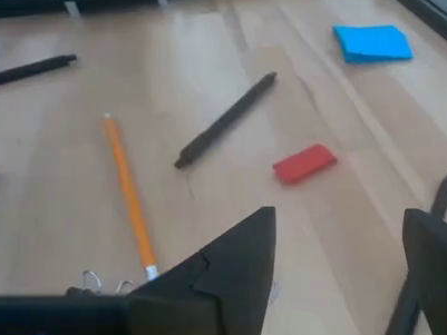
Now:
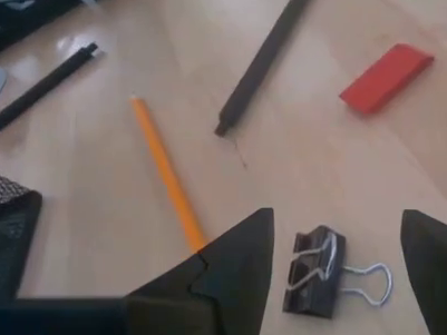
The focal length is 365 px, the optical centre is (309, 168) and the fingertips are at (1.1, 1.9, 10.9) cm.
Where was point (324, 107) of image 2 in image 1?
[259, 170]
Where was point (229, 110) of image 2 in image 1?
[188, 151]
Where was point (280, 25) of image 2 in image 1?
[241, 101]
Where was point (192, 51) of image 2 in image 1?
[165, 96]
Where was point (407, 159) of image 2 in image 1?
[306, 220]
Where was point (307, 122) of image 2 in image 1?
[244, 177]
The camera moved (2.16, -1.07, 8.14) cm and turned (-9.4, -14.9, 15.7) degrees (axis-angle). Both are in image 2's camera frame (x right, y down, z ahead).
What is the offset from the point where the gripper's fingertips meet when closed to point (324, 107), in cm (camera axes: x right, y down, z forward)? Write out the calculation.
In image 1: (259, 170)
Lens distortion: small
With the camera's turn undone = (259, 170) rotated by (9.4, 14.9, -15.7) degrees = (348, 111)
Shift in x = 348 - 324 = 24 px
Pixels from centre = 348 - 309 = 39 px
Depth = (focal length * move right - pixels from centre * move ahead) / shift = (365 * 2.16 - 39 * 8.14) / 24 = (788.4 - 317.46) / 24 = 470.94 / 24 = 19.6 cm
Right of the camera = (x - centre x) * depth / focal length = (324 - 309) * 19.6 / 365 = 0.8 cm
Down from the camera = (y - centre y) * depth / focal length = (107 - 168) * 19.6 / 365 = -3.3 cm
Offset = (right, down, depth) - fingertips = (0.8, -3.3, 19.6) - (1.1, 1.9, 10.9) = (-0.3, -5.2, 8.7) cm
If I closed now, would that point be between the fingertips? no
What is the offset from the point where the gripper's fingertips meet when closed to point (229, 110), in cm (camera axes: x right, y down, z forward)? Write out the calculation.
In image 1: (188, 151)
Lens distortion: small
With the camera's turn undone = (188, 151) rotated by (9.4, 14.9, -15.7) degrees = (277, 113)
Shift in x = 277 - 229 = 48 px
Pixels from centre = 277 - 309 = -32 px
Depth = (focal length * move right - pixels from centre * move ahead) / shift = (365 * 2.16 - (-32) * 8.14) / 48 = (788.4 - (-260.48)) / 48 = 1048.88 / 48 = 21.9 cm
Right of the camera = (x - centre x) * depth / focal length = (229 - 309) * 21.9 / 365 = -4.8 cm
Down from the camera = (y - centre y) * depth / focal length = (110 - 168) * 21.9 / 365 = -3.5 cm
Offset = (right, down, depth) - fingertips = (-4.8, -3.5, 21.9) - (1.1, 1.9, 10.9) = (-5.9, -5.4, 11.0) cm
If I closed now, would that point be between the fingertips? no
